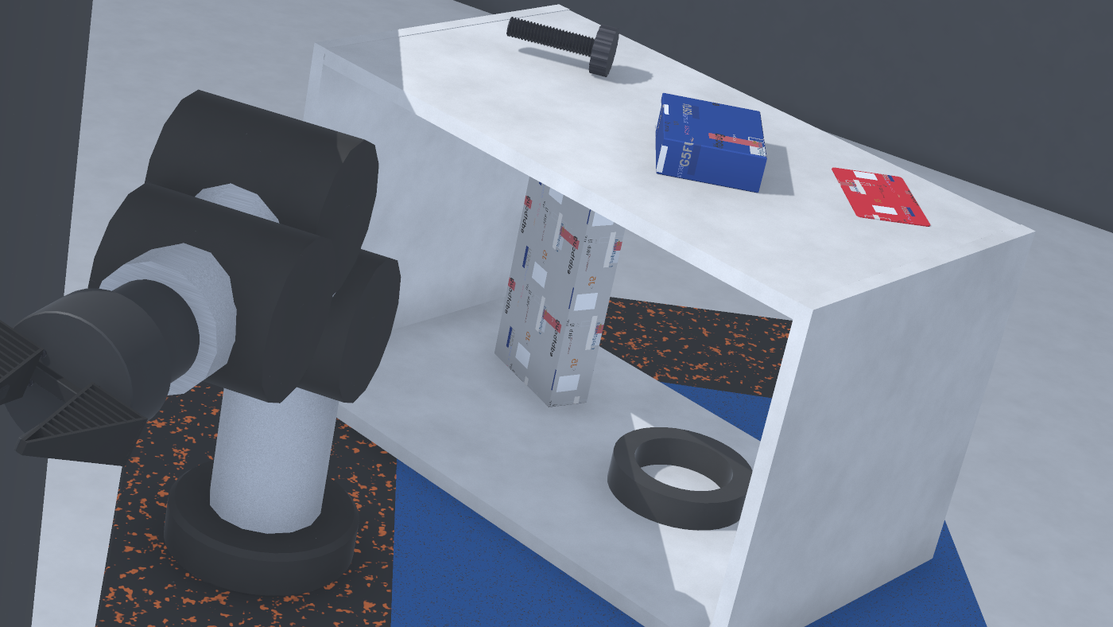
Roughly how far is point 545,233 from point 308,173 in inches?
19.13

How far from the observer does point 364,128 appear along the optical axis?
5.372 feet

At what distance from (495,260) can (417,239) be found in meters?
0.111

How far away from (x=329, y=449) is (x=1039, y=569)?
2.190 metres

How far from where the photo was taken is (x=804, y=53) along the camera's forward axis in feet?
16.429

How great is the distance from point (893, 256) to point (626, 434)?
306 millimetres

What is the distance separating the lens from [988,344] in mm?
1533

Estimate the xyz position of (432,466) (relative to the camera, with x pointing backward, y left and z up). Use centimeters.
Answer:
(-158.6, 9.2, -11.4)

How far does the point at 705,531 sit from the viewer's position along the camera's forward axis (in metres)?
1.576

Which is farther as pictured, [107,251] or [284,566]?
[284,566]

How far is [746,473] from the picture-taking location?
5.304ft

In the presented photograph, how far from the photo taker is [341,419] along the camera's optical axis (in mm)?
1645

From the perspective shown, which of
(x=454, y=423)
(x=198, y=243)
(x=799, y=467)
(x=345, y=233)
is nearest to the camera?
(x=198, y=243)

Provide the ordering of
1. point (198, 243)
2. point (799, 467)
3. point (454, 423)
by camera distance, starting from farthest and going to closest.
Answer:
1. point (454, 423)
2. point (799, 467)
3. point (198, 243)

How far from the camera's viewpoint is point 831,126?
503.5cm

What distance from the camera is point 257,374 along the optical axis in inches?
46.04

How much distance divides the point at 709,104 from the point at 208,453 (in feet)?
1.464

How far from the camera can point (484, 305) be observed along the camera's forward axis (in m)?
1.846

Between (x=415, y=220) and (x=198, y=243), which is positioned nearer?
(x=198, y=243)

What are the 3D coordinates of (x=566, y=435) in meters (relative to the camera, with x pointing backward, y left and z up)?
(-1.667, -0.008, -0.095)

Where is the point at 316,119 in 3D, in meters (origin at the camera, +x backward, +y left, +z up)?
(-1.593, 0.180, 0.145)

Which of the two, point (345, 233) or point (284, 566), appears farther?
point (284, 566)

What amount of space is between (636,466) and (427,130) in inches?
12.69
